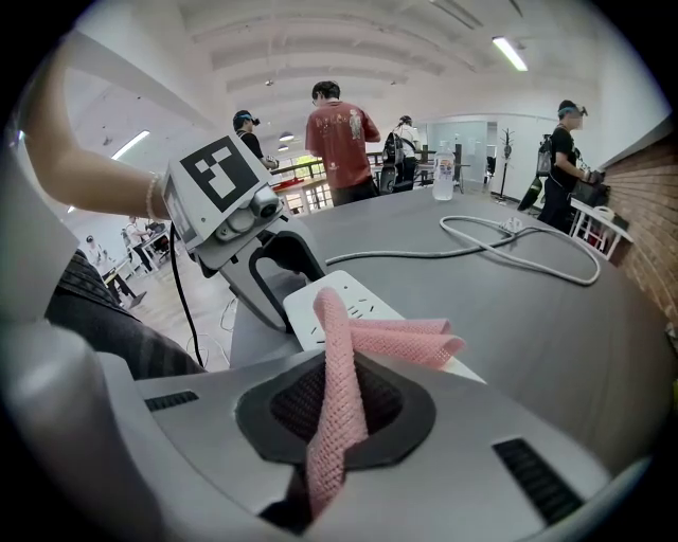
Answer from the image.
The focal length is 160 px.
Give me the difference in range between point (x=319, y=122) and point (x=317, y=339), the first being farther. (Unit: mm)
739
Give me the difference in range between point (x=346, y=282) and point (x=430, y=356), the first being farther. (Unit: mm)
76
Give me the difference in range between point (x=229, y=263) and point (x=356, y=414), the first being farther. (Unit: mm)
68
Measure the straight-line distance from point (x=356, y=414) to point (x=229, y=263). (Unit: mm)
152
Depth of point (x=308, y=322) from the viewer? (Unit: mm)
143
